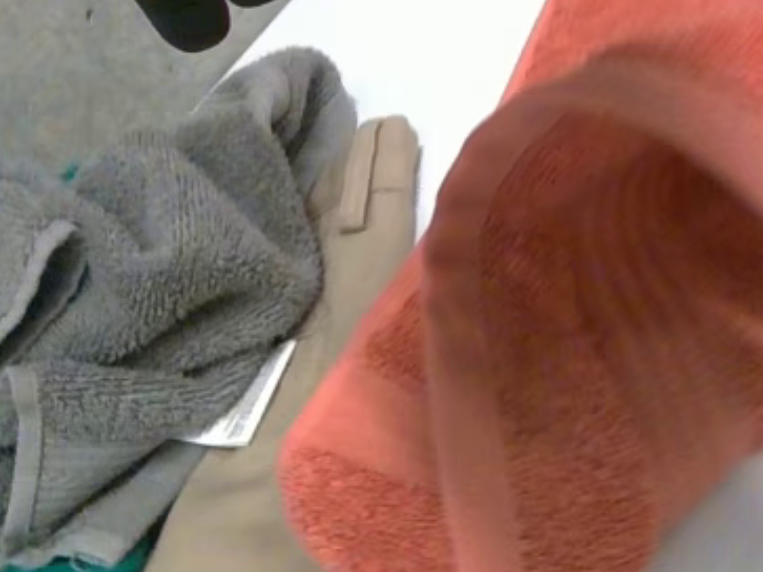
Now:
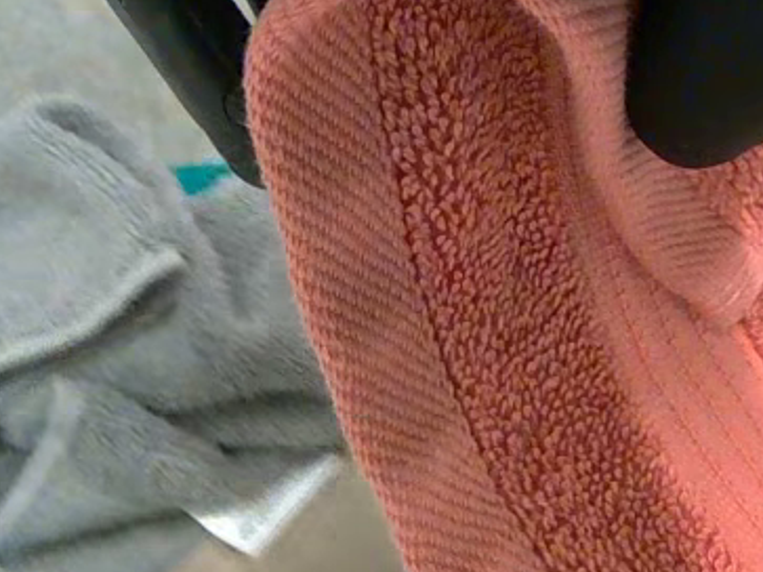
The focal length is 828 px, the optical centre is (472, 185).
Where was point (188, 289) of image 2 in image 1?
[91, 249]
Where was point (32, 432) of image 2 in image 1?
[9, 424]
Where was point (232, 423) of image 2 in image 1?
[185, 348]
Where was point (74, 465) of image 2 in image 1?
[57, 435]
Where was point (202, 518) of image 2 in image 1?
[194, 437]
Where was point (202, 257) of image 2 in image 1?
[96, 220]
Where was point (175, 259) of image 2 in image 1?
[68, 228]
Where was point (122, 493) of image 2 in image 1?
[109, 439]
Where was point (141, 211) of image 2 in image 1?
[21, 203]
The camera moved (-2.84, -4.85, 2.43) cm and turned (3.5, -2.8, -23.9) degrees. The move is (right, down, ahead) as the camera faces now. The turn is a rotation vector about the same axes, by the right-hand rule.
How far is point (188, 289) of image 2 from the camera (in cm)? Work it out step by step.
Match in image 1: (91, 249)
Lens distortion: small
Corrected for the turn = (91, 249) rotated by (-3.5, 2.8, 23.9) degrees = (134, 148)
Shift in y = 148 - 289 = -141 px
Pixels from centre = 148 - 185 = -37 px
Depth = (focal length * move down - pixels from centre * move ahead) / shift = (828 * (-4.85) - (-37) * 2.43) / (-141) = (-4015.8 - (-89.91)) / (-141) = -3925.89 / (-141) = 27.8 cm
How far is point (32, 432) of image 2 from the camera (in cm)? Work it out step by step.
Match in image 1: (9, 424)
Lens distortion: small
Corrected for the turn = (9, 424) rotated by (-3.5, 2.8, 23.9) degrees = (-11, 272)
Shift in y = 272 - 432 = -160 px
Pixels from centre = 272 - 185 = 87 px
Depth = (focal length * move down - pixels from centre * move ahead) / shift = (828 * (-4.85) - 87 * 2.43) / (-160) = (-4015.8 - 211.41) / (-160) = -4227.21 / (-160) = 26.4 cm
